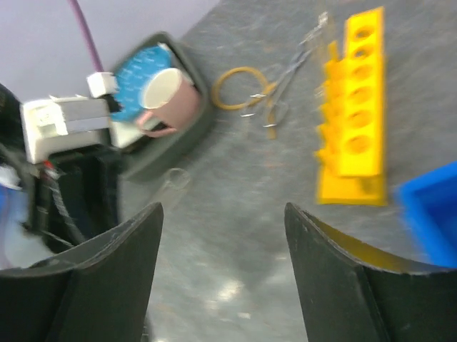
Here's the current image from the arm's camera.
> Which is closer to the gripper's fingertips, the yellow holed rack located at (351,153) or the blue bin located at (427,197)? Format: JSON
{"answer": "yellow holed rack"}
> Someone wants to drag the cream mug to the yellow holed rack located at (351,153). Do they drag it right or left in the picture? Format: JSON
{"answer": "right"}
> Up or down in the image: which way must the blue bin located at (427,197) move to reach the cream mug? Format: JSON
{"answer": "up"}
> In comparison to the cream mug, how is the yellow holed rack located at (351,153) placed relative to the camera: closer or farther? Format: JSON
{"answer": "closer"}
